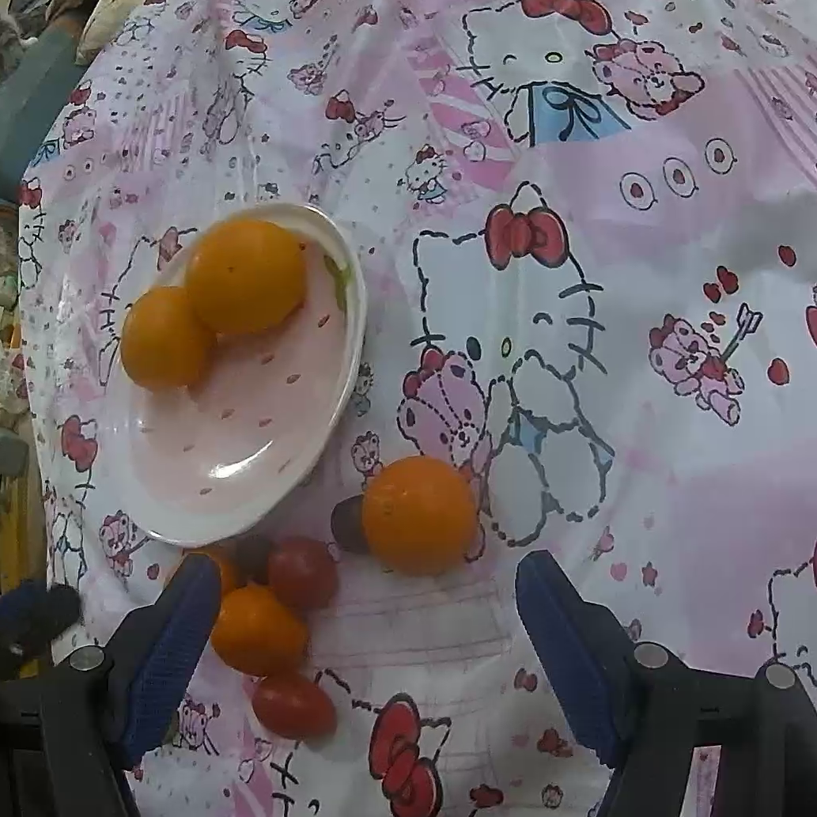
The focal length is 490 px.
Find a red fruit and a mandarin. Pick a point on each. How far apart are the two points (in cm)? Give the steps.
Red fruit: at (301, 569), depth ≈ 20.1 cm
Mandarin: at (244, 276), depth ≈ 22.4 cm
Difference in the image plane ≈ 13.7 cm
Depth difference = 22.4 − 20.1 = 2.3 cm
Total distance = √(difference in the image plane² + depth difference²) = √(13.7² + 2.3²) = 13.9 cm
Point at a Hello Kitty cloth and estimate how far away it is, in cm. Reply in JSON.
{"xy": [671, 190], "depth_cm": 15.3}
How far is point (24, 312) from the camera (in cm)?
43.1
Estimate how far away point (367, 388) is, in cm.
21.3
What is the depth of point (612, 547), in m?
0.138
